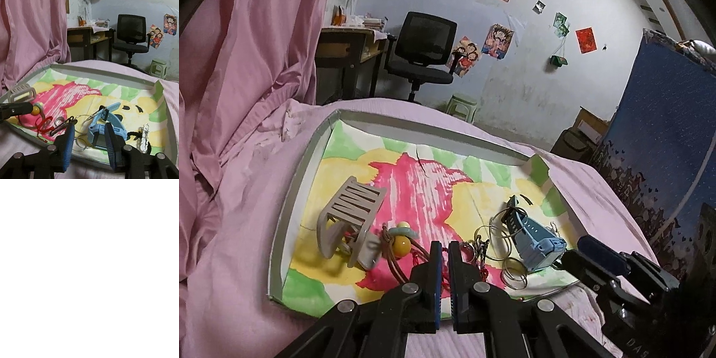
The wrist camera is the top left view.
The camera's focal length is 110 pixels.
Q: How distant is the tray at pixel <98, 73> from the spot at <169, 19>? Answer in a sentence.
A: In the real scene, the spot at <169, 19> and the tray at pixel <98, 73> are separated by 198 cm, point to point.
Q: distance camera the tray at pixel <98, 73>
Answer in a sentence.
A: The depth at the tray at pixel <98, 73> is 34 cm.
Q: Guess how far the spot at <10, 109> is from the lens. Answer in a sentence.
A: The spot at <10, 109> appears at a camera distance of 11 cm.
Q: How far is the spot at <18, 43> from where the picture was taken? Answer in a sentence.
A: In camera coordinates, the spot at <18, 43> has a depth of 58 cm.
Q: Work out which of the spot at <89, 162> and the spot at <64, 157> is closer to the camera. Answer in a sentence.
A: Measured from the camera, the closer of the spot at <89, 162> and the spot at <64, 157> is the spot at <64, 157>.
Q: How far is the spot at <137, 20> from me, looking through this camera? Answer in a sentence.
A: The spot at <137, 20> appears at a camera distance of 142 cm.
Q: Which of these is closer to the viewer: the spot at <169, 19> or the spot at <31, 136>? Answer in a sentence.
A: Looking at the spot at <169, 19> and the spot at <31, 136>, what sits nearer the lens is the spot at <31, 136>.
